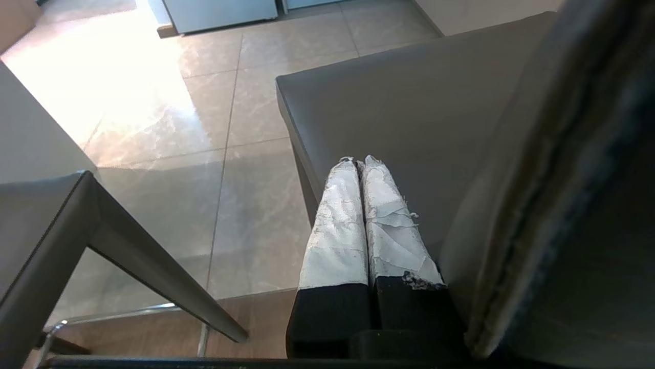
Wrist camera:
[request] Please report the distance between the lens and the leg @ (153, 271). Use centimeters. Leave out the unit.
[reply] 48
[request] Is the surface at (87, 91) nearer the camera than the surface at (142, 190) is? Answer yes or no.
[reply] No
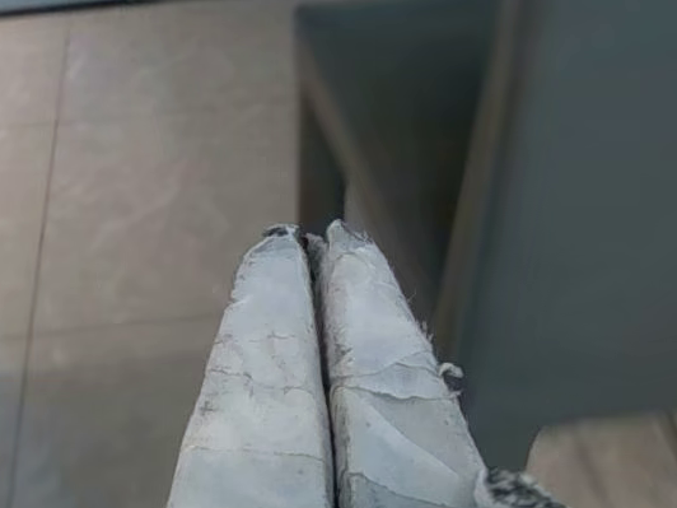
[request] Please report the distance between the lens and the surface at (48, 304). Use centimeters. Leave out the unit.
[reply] 127
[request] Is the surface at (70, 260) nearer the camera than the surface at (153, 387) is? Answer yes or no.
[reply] No
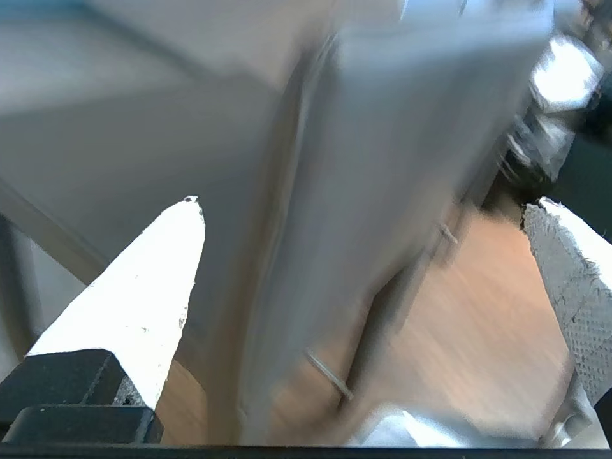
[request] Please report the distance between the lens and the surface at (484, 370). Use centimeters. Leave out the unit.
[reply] 110
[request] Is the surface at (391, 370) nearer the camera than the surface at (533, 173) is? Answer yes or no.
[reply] Yes
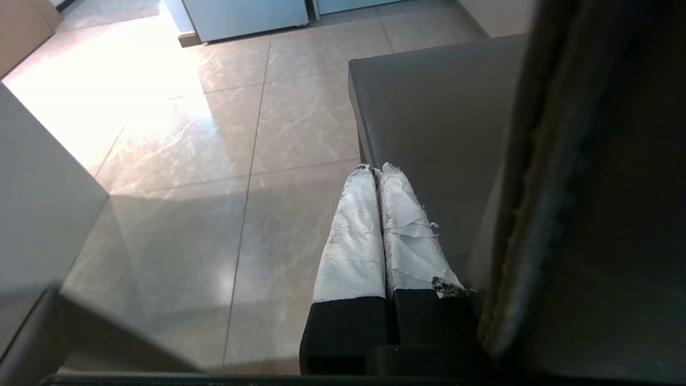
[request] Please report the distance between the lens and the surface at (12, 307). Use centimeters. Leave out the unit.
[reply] 27
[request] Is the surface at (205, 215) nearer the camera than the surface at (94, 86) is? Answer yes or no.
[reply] Yes
